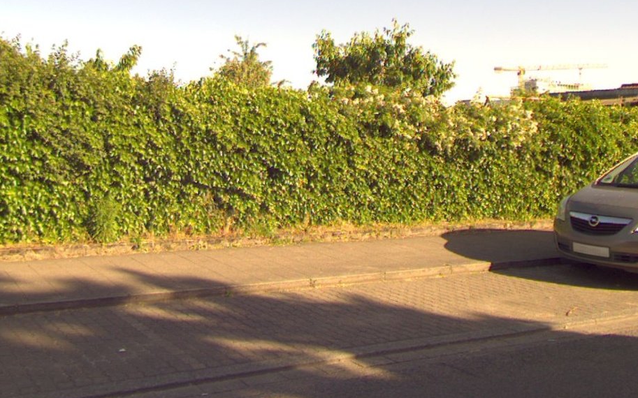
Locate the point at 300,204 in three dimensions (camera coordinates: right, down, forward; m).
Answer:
(-0.28, 0.08, 9.92)

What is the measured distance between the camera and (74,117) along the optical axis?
26.0 feet

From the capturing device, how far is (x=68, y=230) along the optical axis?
25.0 ft

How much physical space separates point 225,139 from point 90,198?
6.72ft

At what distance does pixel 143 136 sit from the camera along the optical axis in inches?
337

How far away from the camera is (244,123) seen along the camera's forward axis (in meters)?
9.39

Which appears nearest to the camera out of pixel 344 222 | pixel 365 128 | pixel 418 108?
pixel 344 222

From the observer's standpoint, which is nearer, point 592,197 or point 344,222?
point 592,197

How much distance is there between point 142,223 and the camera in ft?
27.2

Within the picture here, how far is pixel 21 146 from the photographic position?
7616 millimetres

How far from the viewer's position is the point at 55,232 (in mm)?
7795

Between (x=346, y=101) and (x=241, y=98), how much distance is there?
1.91 meters

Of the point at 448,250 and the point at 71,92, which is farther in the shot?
the point at 448,250

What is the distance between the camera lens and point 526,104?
13381 millimetres

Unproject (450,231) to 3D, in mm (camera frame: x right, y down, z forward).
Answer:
(1705, 396, 9668)

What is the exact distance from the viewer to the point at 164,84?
8.74 metres

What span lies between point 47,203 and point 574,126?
31.1ft

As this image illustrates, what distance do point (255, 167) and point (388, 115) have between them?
8.16 ft

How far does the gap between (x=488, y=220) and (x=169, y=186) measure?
4998mm

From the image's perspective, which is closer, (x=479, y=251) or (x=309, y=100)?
(x=479, y=251)

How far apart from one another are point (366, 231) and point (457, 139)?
349 centimetres

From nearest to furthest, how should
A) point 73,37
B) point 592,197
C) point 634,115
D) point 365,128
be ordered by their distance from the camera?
point 73,37, point 592,197, point 365,128, point 634,115

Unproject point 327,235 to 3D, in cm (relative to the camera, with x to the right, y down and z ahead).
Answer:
(8, 42, 855)
